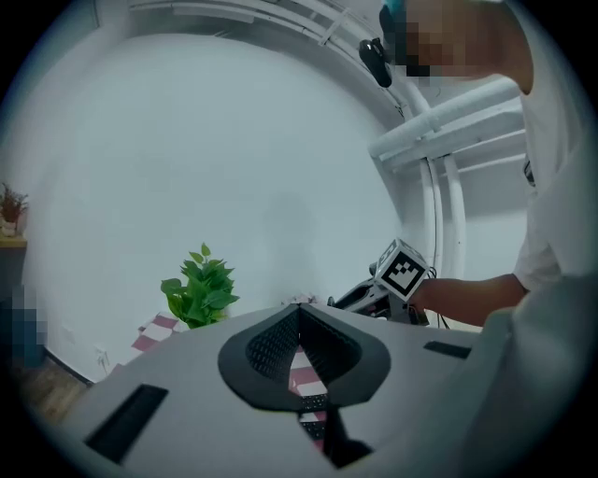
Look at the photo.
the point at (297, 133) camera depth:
669 mm
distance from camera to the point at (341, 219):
766 mm
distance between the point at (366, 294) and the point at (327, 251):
477 mm
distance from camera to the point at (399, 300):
182 mm
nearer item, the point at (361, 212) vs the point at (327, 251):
The point at (327, 251)
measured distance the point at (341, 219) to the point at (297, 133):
535 mm
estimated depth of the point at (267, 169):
589 mm
